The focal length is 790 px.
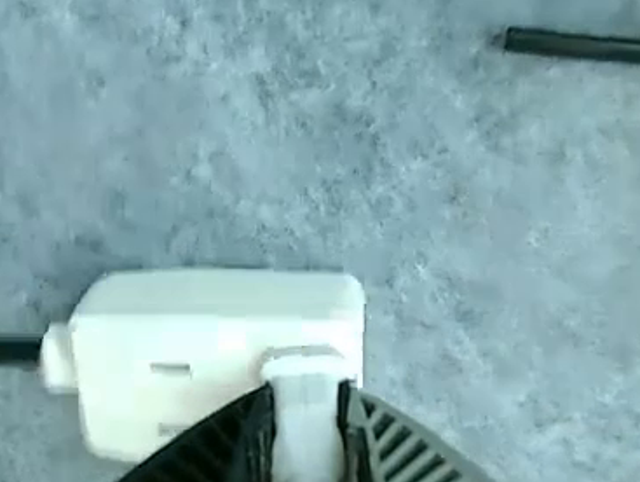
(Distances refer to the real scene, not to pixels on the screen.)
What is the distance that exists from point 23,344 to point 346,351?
2.55 inches

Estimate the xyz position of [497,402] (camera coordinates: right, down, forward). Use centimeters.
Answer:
(3.3, 3.0, 14.3)

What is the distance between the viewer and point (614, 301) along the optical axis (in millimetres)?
132

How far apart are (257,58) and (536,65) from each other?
42 millimetres

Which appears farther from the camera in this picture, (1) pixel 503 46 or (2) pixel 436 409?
(2) pixel 436 409

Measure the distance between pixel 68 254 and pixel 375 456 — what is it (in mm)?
68

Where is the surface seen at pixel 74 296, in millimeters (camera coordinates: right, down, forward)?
(-45, 10, 146)

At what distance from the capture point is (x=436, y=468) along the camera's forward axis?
0.106 m

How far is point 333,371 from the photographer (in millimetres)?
127

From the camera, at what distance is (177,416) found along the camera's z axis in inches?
5.44

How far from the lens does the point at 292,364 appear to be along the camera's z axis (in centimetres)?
12.7

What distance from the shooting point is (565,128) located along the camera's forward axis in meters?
0.122

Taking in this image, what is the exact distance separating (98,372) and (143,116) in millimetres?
44

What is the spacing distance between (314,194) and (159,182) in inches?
1.04

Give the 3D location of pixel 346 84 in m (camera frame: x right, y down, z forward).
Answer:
(0.004, -0.024, 0.124)

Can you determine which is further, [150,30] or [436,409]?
[436,409]

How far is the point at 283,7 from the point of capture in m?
0.121

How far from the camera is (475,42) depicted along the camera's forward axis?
11.9cm

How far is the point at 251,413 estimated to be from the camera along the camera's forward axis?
121 mm

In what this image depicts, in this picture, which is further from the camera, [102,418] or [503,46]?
[102,418]
